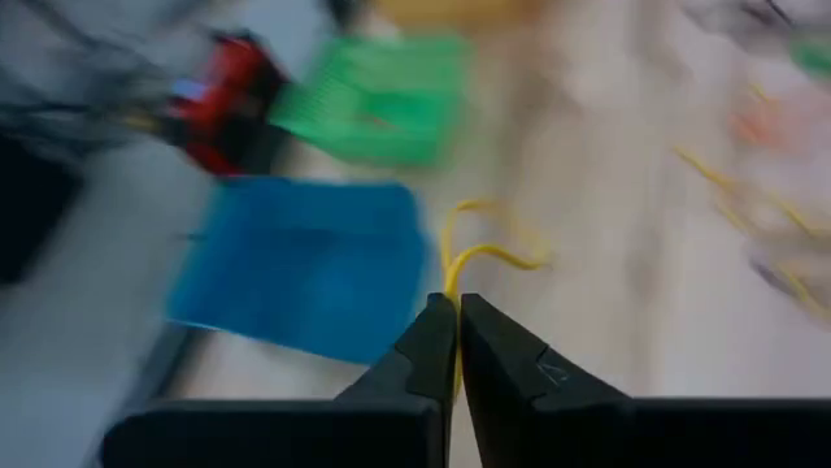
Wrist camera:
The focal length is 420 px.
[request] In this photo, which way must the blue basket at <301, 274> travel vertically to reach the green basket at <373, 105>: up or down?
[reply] up
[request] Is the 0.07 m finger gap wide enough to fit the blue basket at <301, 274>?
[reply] no
